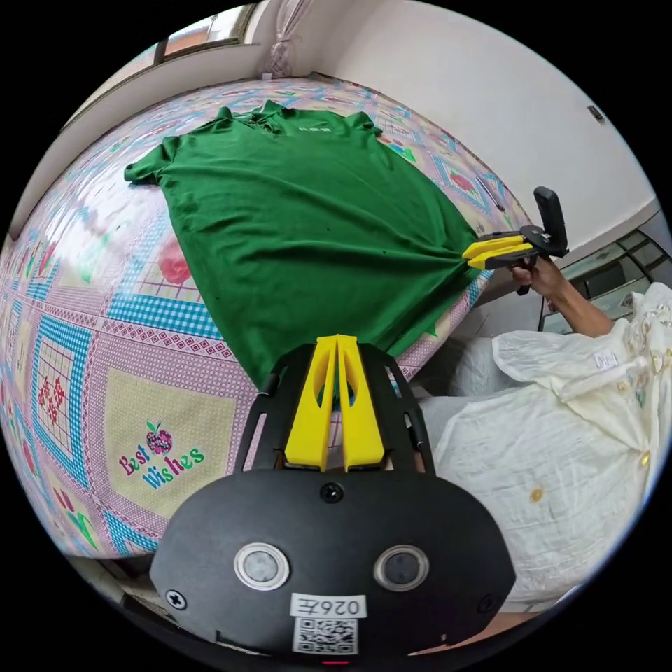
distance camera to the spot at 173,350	18 centimeters
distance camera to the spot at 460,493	4 centimeters
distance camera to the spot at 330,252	26 centimeters
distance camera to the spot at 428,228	34 centimeters
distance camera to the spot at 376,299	27 centimeters
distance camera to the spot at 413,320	28 centimeters
